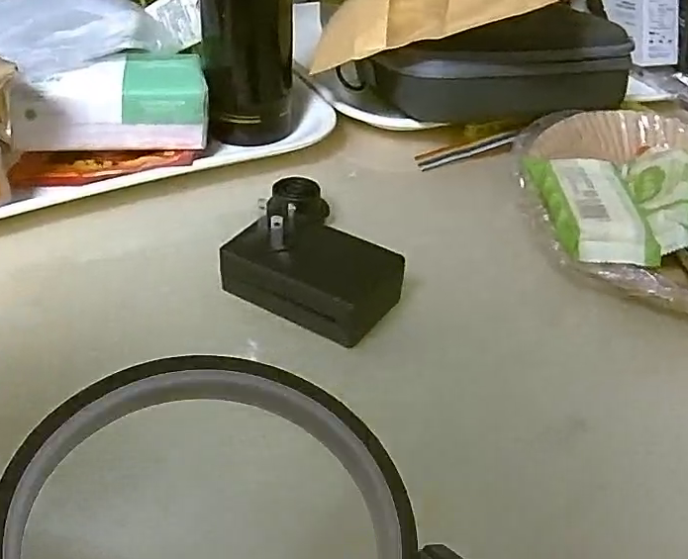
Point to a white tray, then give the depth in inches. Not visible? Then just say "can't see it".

308,128, 21.5in

